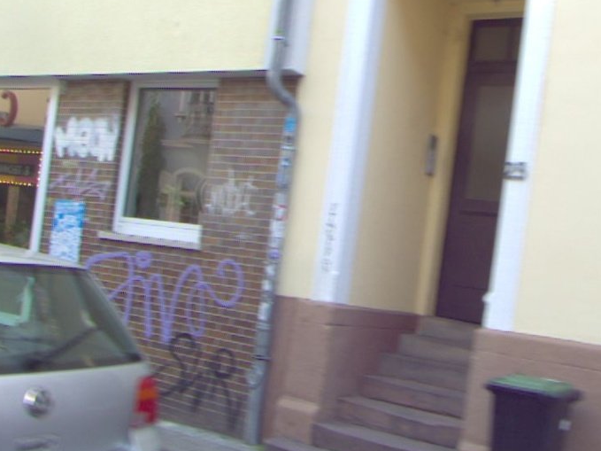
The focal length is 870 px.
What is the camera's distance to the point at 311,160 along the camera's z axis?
22.4ft

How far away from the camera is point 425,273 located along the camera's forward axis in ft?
24.7

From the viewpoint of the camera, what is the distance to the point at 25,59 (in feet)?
29.3

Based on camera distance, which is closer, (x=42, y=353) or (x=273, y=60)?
(x=42, y=353)

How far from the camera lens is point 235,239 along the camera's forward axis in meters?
7.19

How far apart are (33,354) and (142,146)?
17.1 ft

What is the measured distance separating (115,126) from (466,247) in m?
3.34

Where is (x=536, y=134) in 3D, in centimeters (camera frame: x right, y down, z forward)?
(157, -59, 571)

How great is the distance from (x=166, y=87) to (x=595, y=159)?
4080 mm

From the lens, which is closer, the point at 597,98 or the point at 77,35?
the point at 597,98

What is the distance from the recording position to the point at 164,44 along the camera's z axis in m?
7.78

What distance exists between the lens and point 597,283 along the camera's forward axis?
5.32m

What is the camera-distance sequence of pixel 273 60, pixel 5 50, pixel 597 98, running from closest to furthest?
pixel 597 98
pixel 273 60
pixel 5 50

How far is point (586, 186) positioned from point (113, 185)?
4441 millimetres

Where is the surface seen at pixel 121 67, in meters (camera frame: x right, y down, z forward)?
(-1.54, -1.32, 8.05)

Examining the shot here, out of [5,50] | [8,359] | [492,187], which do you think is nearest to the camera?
[8,359]

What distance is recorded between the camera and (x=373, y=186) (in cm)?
685

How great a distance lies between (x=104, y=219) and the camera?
8182mm

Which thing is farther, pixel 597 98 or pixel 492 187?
pixel 492 187

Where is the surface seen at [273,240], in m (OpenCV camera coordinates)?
(-0.20, 0.12, 6.84)

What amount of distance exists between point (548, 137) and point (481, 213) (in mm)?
1810

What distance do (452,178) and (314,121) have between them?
1.48m

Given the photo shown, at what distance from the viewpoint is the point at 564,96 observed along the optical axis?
5591 millimetres
